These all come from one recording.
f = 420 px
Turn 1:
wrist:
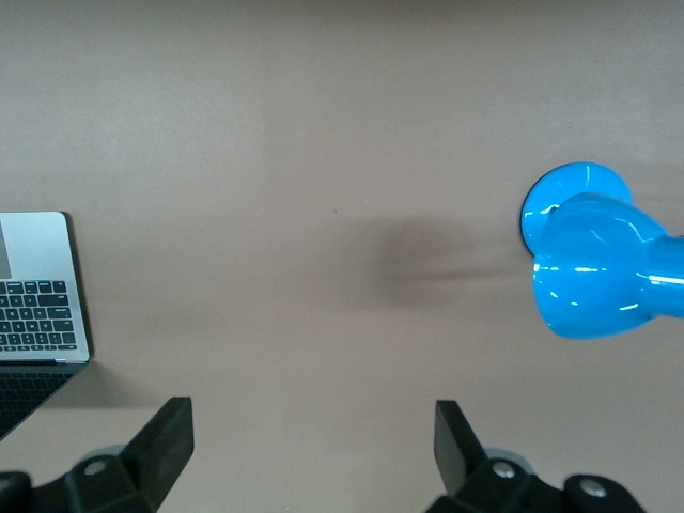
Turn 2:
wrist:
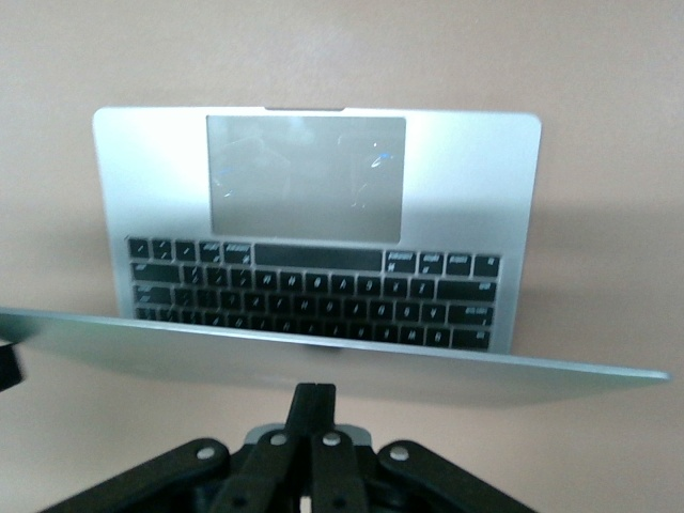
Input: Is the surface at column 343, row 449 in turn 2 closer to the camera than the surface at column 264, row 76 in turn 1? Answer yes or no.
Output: yes
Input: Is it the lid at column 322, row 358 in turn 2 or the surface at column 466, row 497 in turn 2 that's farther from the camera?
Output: the lid at column 322, row 358 in turn 2
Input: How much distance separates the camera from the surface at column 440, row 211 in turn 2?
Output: approximately 0.279 m
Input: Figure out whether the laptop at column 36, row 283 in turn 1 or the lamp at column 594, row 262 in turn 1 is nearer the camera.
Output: the lamp
